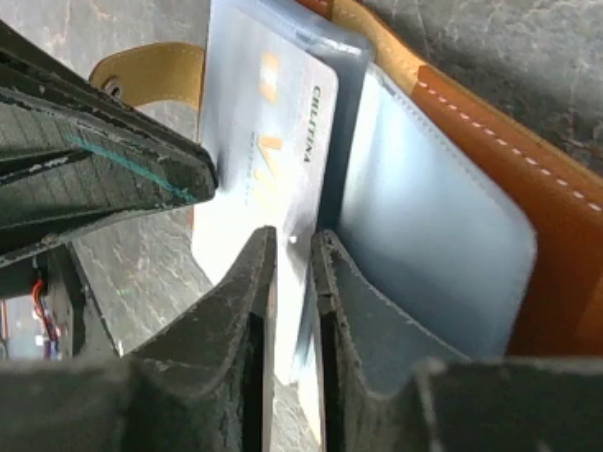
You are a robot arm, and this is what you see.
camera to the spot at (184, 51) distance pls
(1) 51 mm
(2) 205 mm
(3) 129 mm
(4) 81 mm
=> (2)
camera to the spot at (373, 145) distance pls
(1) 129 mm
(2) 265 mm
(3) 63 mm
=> (1)
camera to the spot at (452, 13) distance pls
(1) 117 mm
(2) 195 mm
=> (1)
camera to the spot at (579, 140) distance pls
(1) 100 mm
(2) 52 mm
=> (1)
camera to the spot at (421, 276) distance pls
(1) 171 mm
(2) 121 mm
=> (2)
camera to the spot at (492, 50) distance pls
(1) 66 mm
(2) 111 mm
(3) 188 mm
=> (2)
